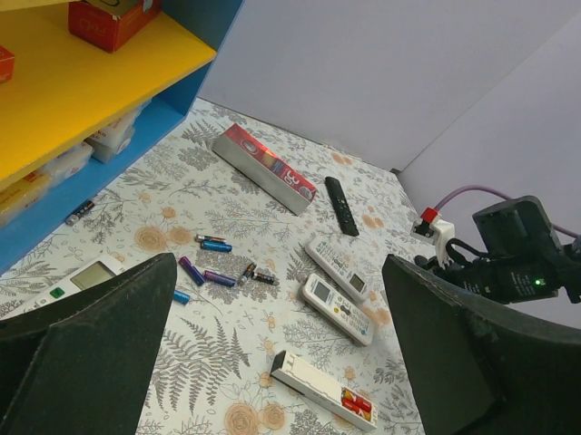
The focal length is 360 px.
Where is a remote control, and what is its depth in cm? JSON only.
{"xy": [320, 294], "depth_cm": 52.5}
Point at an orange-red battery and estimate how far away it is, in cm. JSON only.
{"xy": [364, 403], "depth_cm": 44.6}
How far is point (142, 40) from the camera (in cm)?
44.6
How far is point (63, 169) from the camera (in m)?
0.393
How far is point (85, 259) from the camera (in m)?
0.383
